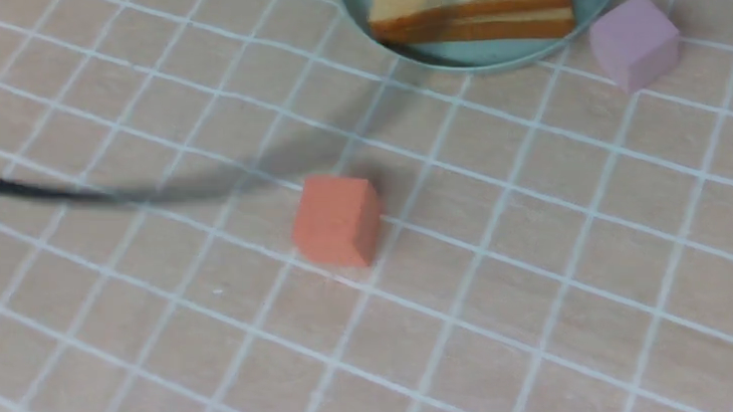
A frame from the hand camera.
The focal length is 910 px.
Operator: So the gripper opens to 7 cm. Is the salmon block at (335, 221) too wide for it? True or false?
Robot: false
Operator: Considering only the image's vertical axis, to reach the pink cube at (635, 35), which way does the salmon block at (335, 221) need to move?
Robot: up
Operator: Would a person carrying the pink cube at (635, 35) over to the salmon block at (335, 221) have to move it toward the right or the left side of the photo?
Robot: left
Operator: Does the pink cube at (635, 35) span less than 2.3 cm in width? True or false?
Robot: false
